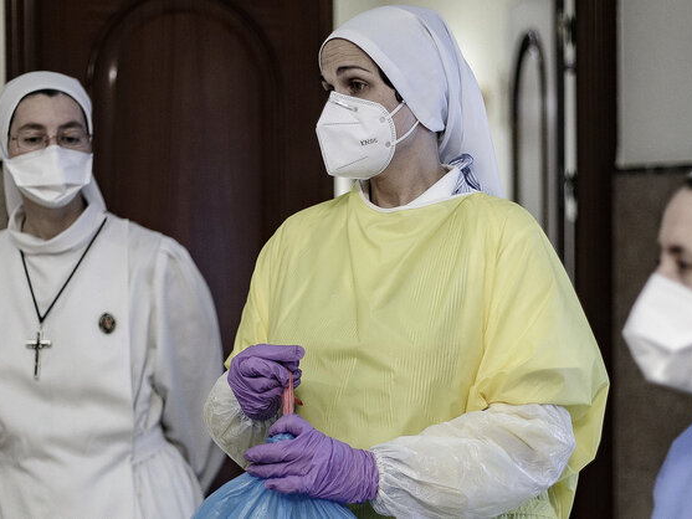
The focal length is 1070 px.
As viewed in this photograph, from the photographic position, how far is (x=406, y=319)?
184 cm

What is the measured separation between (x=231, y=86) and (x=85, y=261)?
3.29 ft

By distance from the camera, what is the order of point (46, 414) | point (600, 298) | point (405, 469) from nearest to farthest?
1. point (405, 469)
2. point (46, 414)
3. point (600, 298)

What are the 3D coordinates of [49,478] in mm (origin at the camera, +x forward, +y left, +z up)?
(2544, 703, -519)

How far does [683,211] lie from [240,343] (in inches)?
42.4

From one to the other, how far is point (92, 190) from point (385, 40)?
113 cm

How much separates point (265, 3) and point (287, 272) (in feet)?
5.47

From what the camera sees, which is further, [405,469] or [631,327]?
[405,469]

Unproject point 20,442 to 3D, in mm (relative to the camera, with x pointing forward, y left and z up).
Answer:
(2564, 776, -437)

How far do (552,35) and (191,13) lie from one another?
1507mm

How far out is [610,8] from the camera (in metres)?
3.35

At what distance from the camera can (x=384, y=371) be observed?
1.82m

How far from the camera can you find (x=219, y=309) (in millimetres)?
3454

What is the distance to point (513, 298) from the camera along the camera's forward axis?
70.7 inches

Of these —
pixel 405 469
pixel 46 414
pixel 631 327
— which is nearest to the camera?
pixel 631 327

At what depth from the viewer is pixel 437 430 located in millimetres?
1720

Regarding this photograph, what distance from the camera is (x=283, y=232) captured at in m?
2.15

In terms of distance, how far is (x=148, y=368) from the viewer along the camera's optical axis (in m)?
2.68

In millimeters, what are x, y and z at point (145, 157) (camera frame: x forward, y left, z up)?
(3422, 638, 327)

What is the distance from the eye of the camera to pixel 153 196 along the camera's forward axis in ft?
11.2

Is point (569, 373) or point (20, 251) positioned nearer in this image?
point (569, 373)

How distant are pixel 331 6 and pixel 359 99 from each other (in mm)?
1614

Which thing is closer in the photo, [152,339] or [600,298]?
[152,339]
